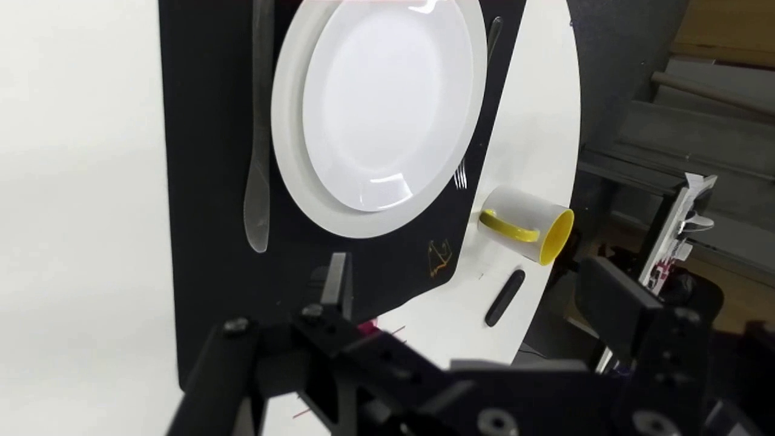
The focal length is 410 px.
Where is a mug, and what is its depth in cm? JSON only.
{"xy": [532, 208], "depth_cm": 54.1}
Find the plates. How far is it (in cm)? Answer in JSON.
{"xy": [387, 102], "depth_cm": 36.4}
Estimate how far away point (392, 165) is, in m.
0.397
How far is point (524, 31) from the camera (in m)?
0.473
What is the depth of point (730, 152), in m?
2.714
